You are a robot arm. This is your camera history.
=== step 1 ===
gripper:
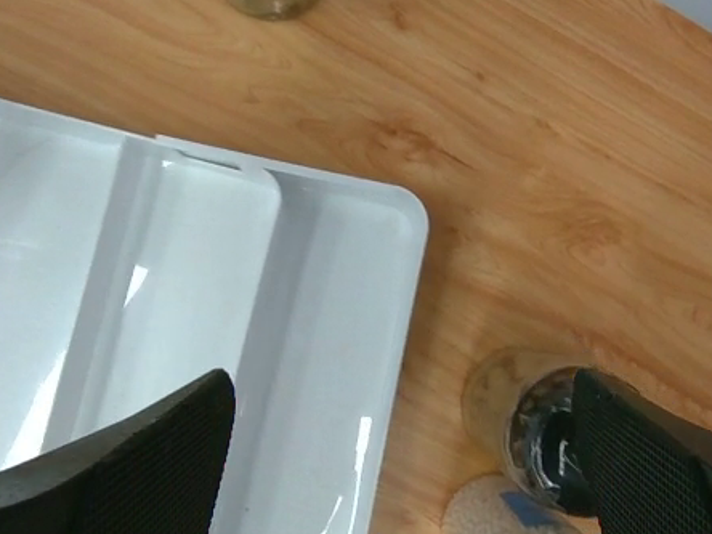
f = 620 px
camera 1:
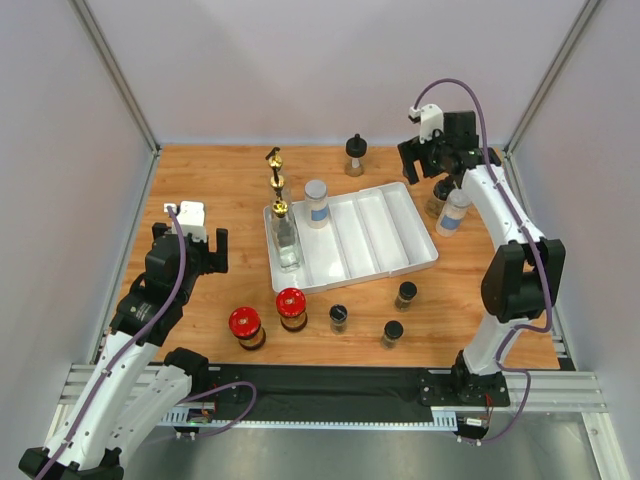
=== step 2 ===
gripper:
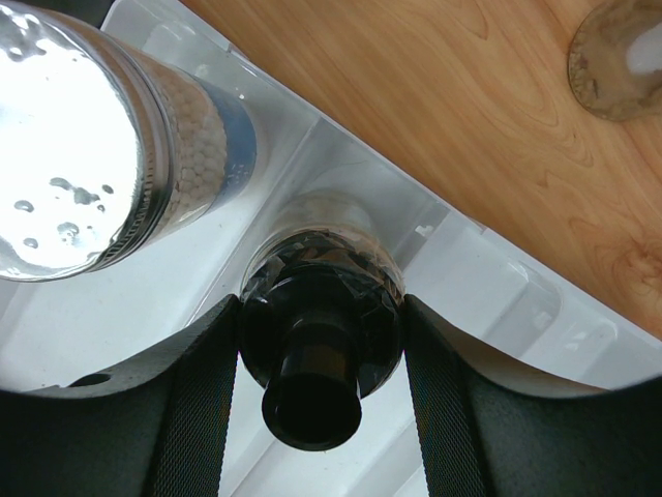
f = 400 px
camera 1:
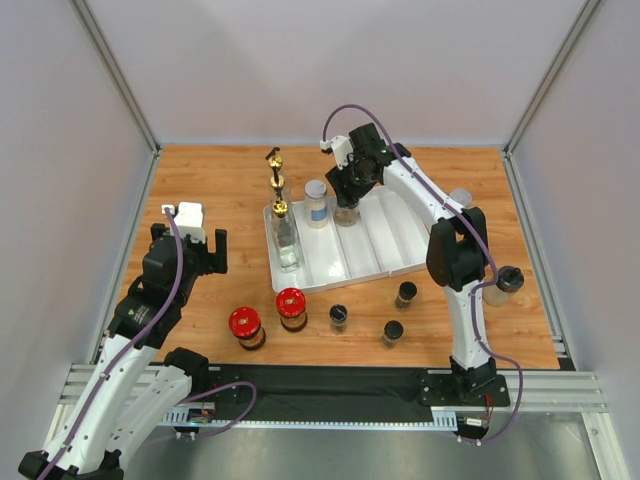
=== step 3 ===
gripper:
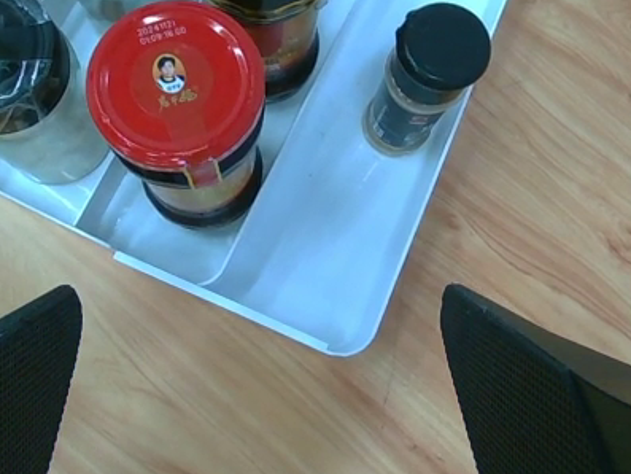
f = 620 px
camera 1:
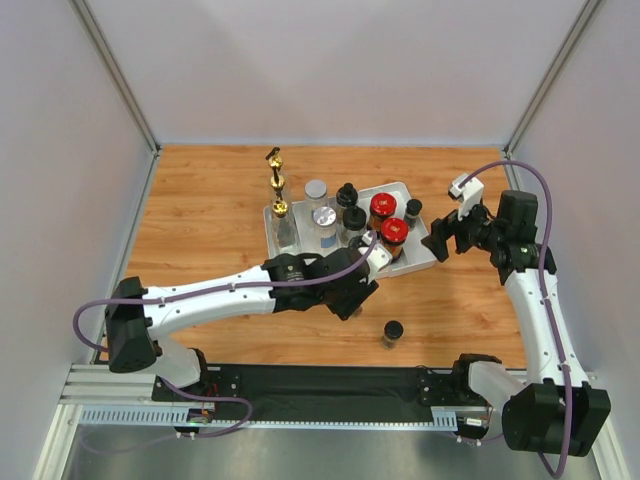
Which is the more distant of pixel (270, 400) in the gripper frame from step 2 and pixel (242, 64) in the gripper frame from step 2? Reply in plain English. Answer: Pixel (242, 64) in the gripper frame from step 2, by depth.
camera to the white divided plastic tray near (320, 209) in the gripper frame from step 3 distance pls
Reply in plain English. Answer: I'd say 35.8 cm.
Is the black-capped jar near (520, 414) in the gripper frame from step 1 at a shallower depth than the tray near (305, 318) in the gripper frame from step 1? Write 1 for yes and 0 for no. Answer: 1
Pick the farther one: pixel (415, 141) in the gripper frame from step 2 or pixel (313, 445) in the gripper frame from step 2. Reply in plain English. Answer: Pixel (415, 141) in the gripper frame from step 2 sits farther back.
